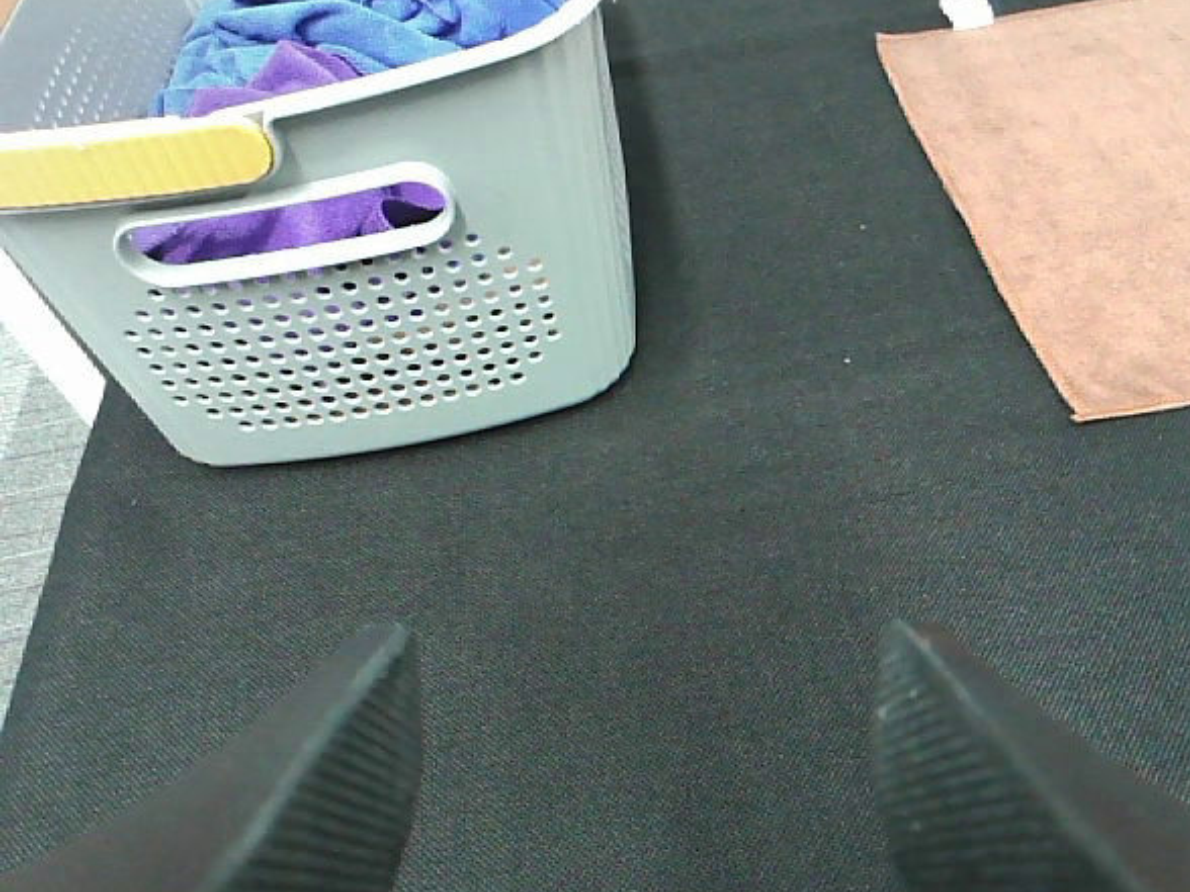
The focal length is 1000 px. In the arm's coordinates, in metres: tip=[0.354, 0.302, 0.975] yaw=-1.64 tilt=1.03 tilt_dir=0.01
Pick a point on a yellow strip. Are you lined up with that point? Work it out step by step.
Yellow strip: at (132, 166)
Spot straight below the gripper: below the image
Error right in the image ~ -0.176 m
Error up in the image ~ 0.223 m
Image right, in the arm's axes = (cos(yaw), sin(yaw)) = (cos(-1.64), sin(-1.64)) = (-0.069, -0.998)
Image up, in the arm's axes = (-sin(yaw), cos(yaw)) = (0.998, -0.069)
Move = error right * image right + error up * image up = -0.176 * (-0.069, -0.998) + 0.223 * (0.998, -0.069) = (0.235, 0.160) m
New position = tip + move = (0.354, 0.302) + (0.235, 0.160) = (0.589, 0.462) m
Distance to move = sqrt(0.235**2 + 0.160**2) = 0.284 m
Lined up (within 0.02 m)? 0.284 >= 0.02, so no
